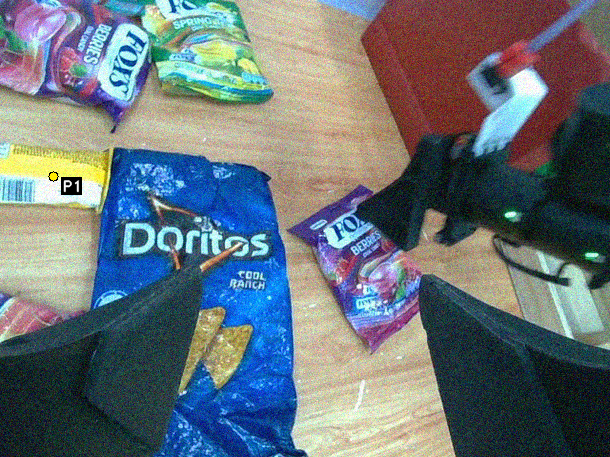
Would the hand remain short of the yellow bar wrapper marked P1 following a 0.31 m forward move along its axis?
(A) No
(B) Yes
A
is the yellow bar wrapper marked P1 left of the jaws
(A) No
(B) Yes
B
